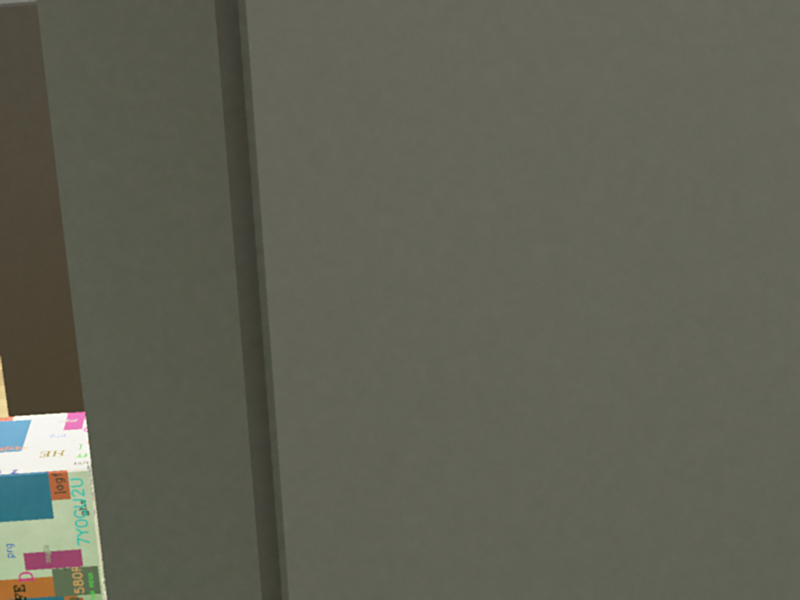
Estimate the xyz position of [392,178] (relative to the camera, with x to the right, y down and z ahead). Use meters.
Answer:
(-0.001, -0.019, 0.257)

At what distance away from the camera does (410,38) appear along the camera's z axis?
250mm

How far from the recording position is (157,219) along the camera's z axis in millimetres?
321

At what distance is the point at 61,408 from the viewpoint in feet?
8.57

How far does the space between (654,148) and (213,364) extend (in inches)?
3.32

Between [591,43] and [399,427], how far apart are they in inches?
2.73

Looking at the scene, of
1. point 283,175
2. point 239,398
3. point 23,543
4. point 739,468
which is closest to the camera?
point 283,175

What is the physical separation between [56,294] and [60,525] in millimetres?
1830

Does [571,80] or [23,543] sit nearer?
[571,80]

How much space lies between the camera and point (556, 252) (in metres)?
0.27

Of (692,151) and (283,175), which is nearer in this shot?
(283,175)

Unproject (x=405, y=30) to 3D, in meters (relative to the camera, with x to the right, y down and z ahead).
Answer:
(0.001, -0.041, 0.250)

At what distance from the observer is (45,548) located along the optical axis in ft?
2.50

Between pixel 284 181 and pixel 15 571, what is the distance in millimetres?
558

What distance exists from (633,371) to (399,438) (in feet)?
0.14

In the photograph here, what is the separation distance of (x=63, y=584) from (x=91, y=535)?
29mm

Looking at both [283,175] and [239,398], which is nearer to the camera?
[283,175]

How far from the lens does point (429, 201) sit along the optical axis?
0.26 metres

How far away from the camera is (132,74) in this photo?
32.3 cm

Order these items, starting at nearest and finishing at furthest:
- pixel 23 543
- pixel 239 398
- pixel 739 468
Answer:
pixel 239 398 → pixel 739 468 → pixel 23 543

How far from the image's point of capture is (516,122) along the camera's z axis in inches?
10.26

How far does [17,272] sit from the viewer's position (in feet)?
8.27

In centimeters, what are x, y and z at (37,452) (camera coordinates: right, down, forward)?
(-16.8, 7.1, 76.9)
